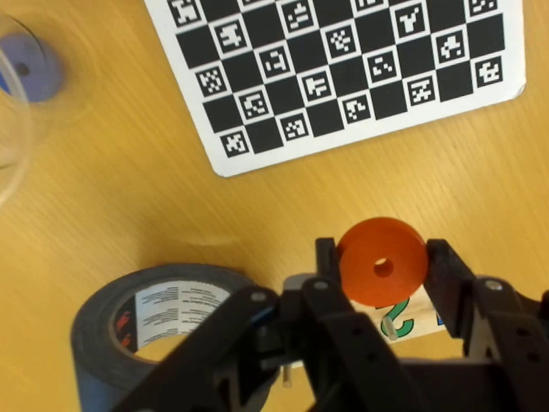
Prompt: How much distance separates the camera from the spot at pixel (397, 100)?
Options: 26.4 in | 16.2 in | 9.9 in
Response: 9.9 in

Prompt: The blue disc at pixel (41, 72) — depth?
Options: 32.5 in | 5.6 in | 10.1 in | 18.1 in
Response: 10.1 in

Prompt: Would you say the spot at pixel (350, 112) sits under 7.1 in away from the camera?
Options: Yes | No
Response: No

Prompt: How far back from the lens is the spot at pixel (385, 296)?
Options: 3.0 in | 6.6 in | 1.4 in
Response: 6.6 in

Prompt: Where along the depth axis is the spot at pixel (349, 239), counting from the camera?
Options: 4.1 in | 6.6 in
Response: 6.6 in

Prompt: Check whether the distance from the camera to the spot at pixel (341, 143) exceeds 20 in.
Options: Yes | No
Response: No

